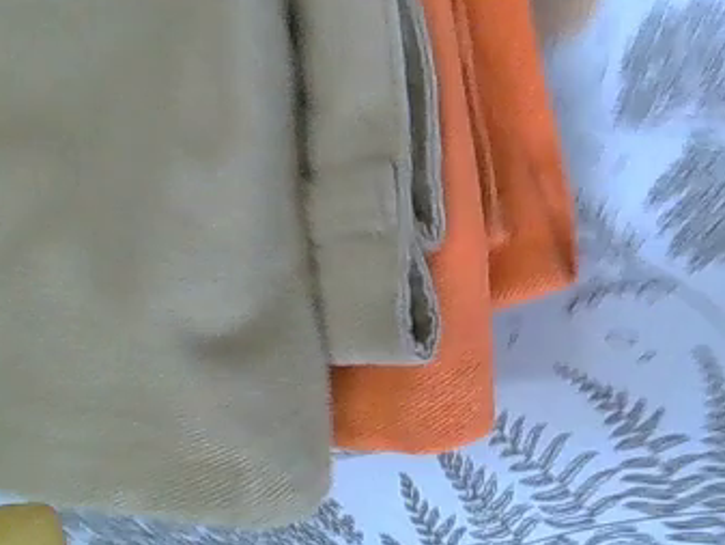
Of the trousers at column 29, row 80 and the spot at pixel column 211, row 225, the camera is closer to the spot at pixel column 211, row 225.
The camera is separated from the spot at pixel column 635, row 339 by 24.8 cm.
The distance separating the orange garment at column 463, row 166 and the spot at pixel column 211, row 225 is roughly 6.0 cm.
